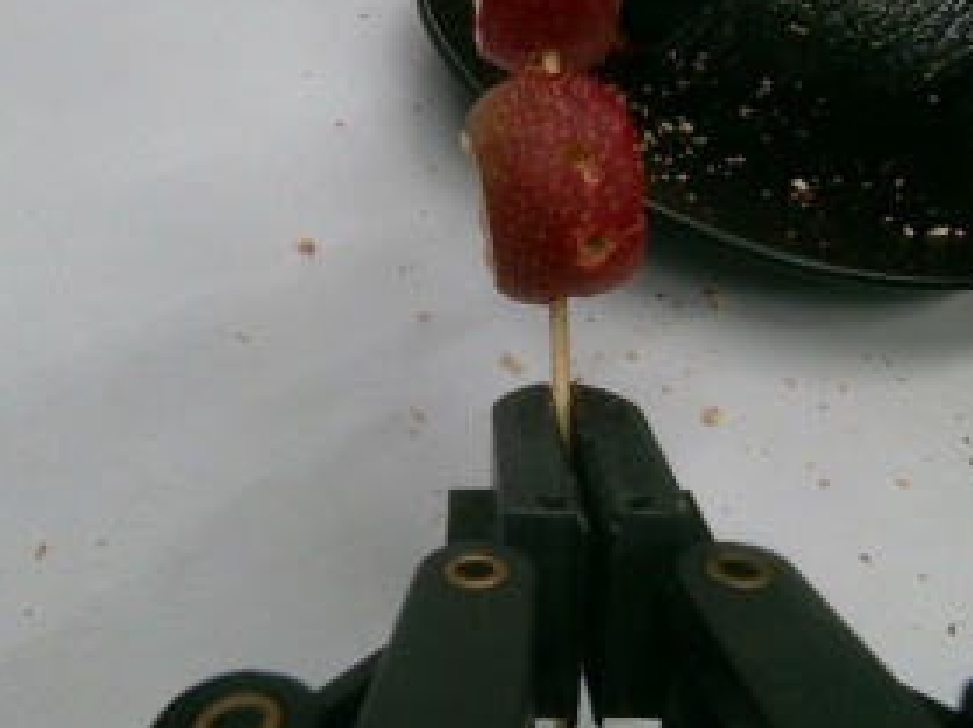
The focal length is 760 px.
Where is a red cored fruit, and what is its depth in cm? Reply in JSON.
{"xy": [547, 127], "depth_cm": 8.0}
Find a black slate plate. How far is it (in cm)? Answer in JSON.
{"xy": [880, 141], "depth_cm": 22.4}
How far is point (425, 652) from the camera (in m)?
0.06
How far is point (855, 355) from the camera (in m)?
0.18
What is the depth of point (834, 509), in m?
0.15
